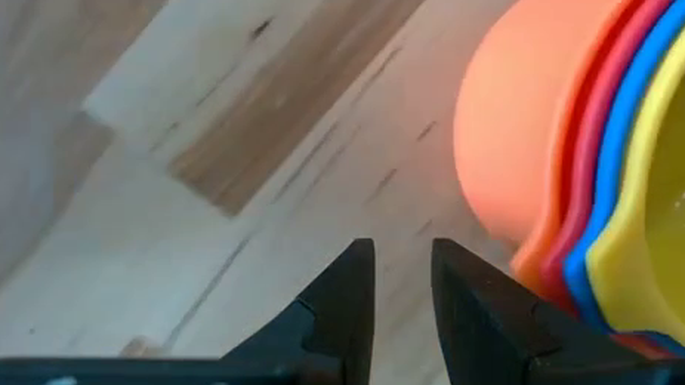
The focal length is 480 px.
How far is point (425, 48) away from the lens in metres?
0.121

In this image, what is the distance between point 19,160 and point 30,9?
3.3cm

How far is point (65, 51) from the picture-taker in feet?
0.351

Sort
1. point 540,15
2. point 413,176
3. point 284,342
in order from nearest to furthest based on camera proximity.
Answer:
1. point 284,342
2. point 540,15
3. point 413,176

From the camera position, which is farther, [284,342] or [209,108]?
[209,108]

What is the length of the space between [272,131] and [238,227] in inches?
1.04

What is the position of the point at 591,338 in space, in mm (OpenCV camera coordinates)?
(33, 19, 62)

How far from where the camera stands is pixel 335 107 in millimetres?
121

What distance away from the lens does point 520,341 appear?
0.063 metres

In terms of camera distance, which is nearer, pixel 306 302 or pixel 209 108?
pixel 306 302

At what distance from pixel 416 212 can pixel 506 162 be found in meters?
0.038

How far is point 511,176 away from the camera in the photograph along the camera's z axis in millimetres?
99

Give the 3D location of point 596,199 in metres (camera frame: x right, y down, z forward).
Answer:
(0.042, 0.001, 0.076)

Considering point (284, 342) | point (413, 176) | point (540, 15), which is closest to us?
point (284, 342)

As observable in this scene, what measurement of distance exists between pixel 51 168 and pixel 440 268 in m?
0.091

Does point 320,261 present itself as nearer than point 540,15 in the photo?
No

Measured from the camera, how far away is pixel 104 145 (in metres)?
0.114

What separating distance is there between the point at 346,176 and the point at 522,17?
59mm

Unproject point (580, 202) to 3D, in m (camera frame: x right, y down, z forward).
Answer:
(0.039, 0.002, 0.077)

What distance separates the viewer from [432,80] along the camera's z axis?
12.4 centimetres

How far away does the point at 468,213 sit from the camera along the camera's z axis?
13.6 cm

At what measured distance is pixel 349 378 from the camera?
0.060 metres
